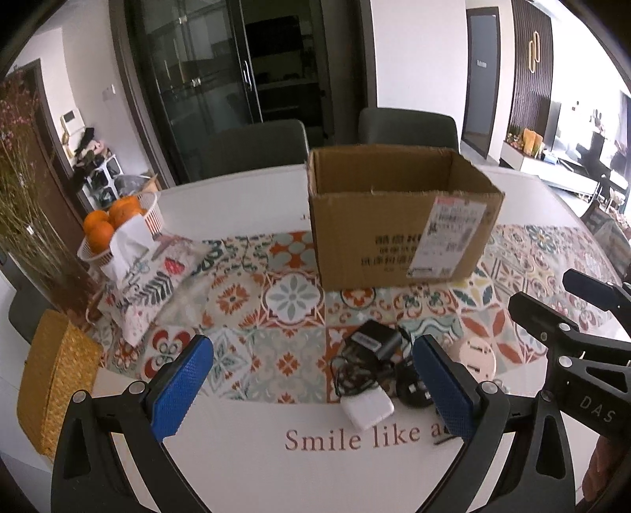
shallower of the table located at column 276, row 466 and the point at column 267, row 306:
the table located at column 276, row 466
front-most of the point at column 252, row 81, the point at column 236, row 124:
the point at column 252, row 81
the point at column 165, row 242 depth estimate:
369 mm
